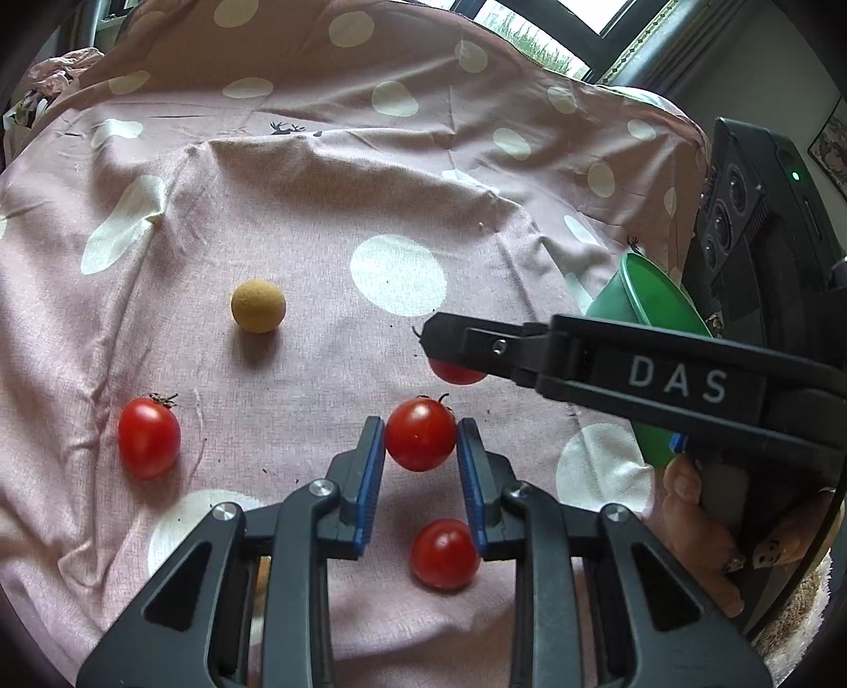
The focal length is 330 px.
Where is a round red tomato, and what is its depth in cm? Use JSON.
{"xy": [422, 426], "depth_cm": 11.3}
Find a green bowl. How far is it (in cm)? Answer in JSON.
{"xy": [630, 285], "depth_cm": 19.2}
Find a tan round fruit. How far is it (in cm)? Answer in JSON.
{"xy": [257, 299], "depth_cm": 13.3}
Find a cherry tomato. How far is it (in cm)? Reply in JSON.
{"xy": [445, 560], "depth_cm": 10.3}
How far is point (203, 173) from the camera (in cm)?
14.9
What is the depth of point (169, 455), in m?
0.088
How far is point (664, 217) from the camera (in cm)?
49.4
